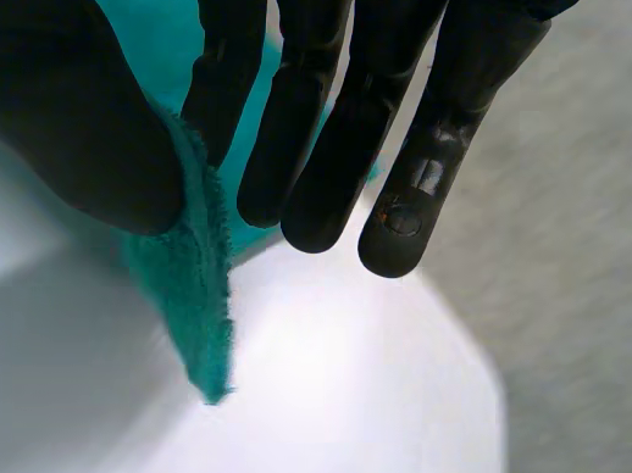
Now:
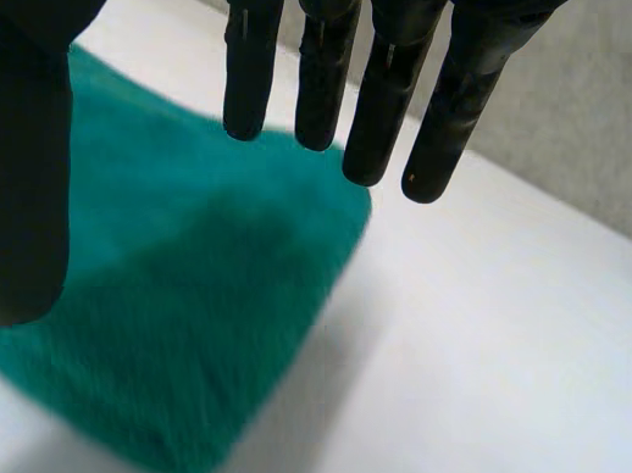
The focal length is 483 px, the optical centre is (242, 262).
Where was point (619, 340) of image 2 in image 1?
[319, 341]
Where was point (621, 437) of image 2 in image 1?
[248, 418]
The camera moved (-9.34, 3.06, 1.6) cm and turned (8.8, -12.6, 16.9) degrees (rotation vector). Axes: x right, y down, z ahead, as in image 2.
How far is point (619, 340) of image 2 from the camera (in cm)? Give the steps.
Same point in image 1: (319, 341)
Lens distortion: small
Without the rotation = (319, 341) rotated by (-8.8, 12.6, -16.9) degrees = (471, 382)
Parallax in x = 471 - 619 = -148 px
Pixels from centre = 471 - 242 = 229 px
Depth = (focal length * move right - pixels from centre * move ahead) / parallax = (483 * (-9.34) - 229 * 1.6) / (-148) = (-4511.22 - 366.4) / (-148) = -4877.62 / (-148) = 33.0 cm
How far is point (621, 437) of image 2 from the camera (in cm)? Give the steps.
Same point in image 1: (248, 418)
Lens distortion: small
Without the rotation = (248, 418) rotated by (-8.8, 12.6, -16.9) degrees = (421, 486)
Parallax in x = 421 - 621 = -200 px
Pixels from centre = 421 - 242 = 179 px
Depth = (focal length * move right - pixels from centre * move ahead) / parallax = (483 * (-9.34) - 179 * 1.6) / (-200) = (-4511.22 - 286.4) / (-200) = -4797.62 / (-200) = 24.0 cm
